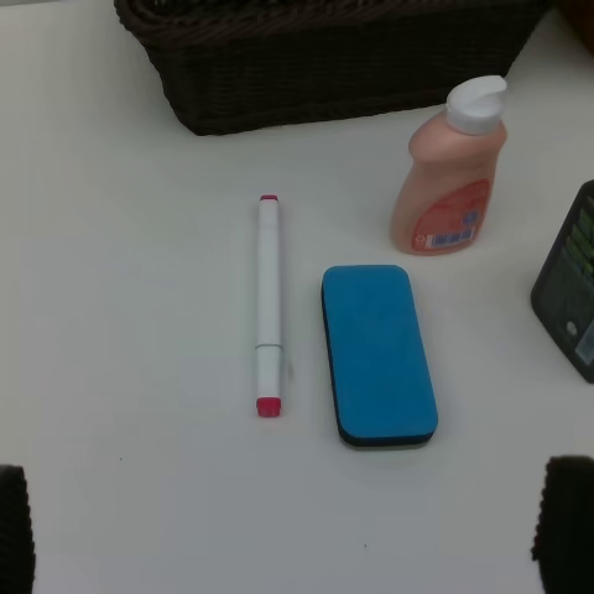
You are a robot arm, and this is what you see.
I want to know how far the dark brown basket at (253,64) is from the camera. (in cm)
48.2 cm
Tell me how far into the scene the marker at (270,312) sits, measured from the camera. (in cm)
44.5 cm
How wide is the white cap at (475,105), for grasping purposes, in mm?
29 mm
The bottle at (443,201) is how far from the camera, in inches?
17.4 in
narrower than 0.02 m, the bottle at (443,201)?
nope
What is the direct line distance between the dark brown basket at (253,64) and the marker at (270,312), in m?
0.163 m
